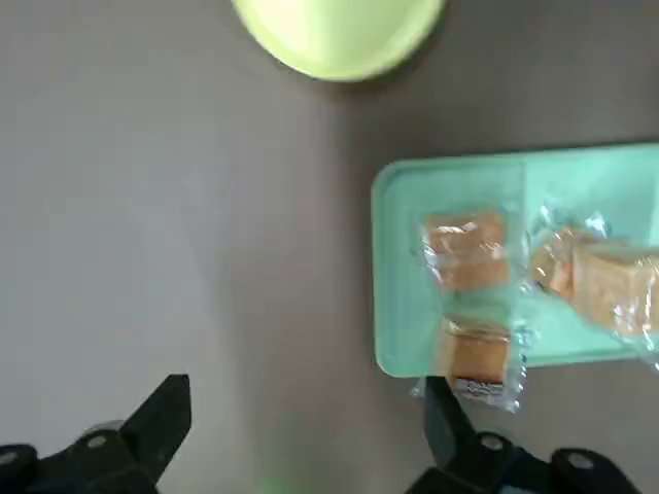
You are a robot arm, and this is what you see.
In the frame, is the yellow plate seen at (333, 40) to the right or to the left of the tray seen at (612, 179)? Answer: left
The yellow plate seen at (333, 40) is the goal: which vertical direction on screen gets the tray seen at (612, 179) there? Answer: up
